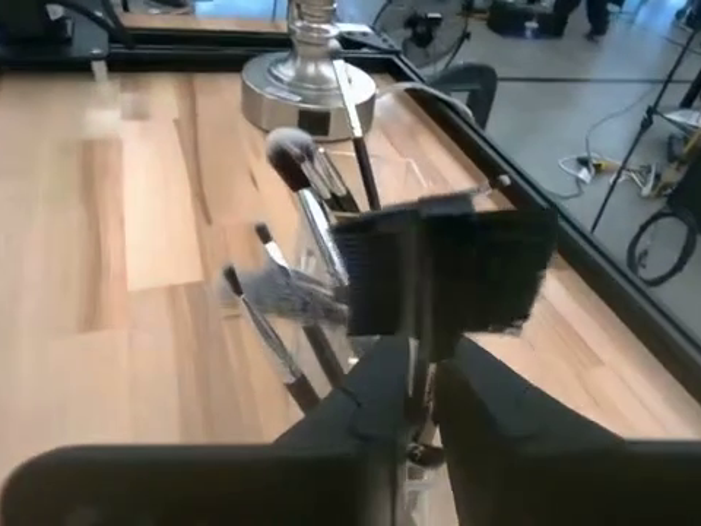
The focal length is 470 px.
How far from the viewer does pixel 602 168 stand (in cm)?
225.0

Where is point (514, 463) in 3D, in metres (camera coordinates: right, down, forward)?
(0.021, 0.026, 0.059)

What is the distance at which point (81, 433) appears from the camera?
0.696ft

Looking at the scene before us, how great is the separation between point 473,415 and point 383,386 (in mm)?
15

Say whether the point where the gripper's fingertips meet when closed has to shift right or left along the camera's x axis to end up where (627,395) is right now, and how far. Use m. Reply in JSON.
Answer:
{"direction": "right", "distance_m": 0.145}

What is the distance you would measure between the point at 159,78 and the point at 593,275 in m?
0.44

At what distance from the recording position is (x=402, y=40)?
2.52 metres

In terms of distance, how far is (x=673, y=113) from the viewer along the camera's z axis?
2551 millimetres

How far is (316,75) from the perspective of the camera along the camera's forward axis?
42.2cm

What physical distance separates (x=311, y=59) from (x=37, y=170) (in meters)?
0.23

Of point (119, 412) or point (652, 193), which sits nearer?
point (119, 412)

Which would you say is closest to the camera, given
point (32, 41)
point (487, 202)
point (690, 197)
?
point (487, 202)

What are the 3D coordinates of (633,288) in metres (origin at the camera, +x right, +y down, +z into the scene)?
(0.193, 0.017, 0.310)

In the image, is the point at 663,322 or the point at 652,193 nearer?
the point at 663,322

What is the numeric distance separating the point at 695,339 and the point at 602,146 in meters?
2.51

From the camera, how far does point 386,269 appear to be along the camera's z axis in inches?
3.53

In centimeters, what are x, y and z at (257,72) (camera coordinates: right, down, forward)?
(-8.4, -17.3, 43.6)

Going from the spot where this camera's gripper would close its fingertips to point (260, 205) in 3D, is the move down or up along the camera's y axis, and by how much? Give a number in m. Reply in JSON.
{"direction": "up", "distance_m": 0.061}

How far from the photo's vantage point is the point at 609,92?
3.03m

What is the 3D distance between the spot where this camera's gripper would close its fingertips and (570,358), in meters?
0.21

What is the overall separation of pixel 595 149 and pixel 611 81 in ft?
3.99

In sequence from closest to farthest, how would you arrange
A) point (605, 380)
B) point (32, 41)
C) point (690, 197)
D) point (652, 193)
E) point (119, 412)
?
point (119, 412), point (605, 380), point (32, 41), point (690, 197), point (652, 193)

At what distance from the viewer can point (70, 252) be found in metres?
0.29

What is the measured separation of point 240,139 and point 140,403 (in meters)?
0.25

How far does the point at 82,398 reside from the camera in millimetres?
224

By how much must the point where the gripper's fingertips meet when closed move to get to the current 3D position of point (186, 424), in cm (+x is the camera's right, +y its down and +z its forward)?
(-9.2, 5.5, 11.2)

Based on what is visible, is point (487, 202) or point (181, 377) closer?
point (181, 377)
